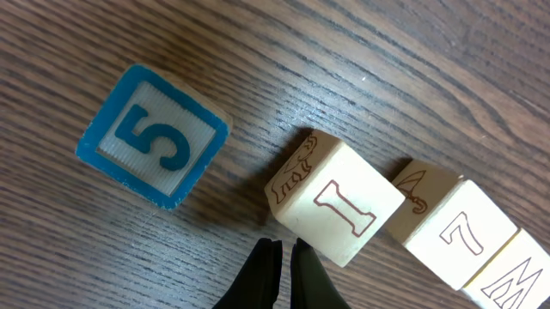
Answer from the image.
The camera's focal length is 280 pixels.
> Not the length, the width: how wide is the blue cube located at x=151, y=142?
1.2 inches
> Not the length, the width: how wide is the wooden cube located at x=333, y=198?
1.5 inches
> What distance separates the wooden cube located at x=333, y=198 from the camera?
3.3 inches
